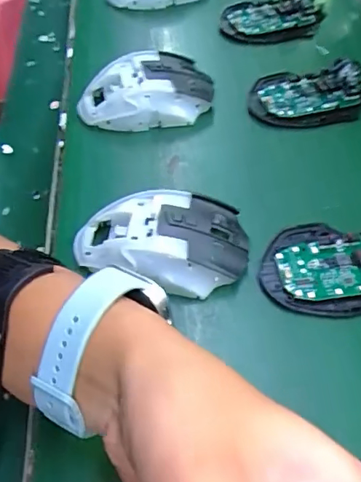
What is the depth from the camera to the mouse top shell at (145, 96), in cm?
44.1
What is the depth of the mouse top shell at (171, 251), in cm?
33.7
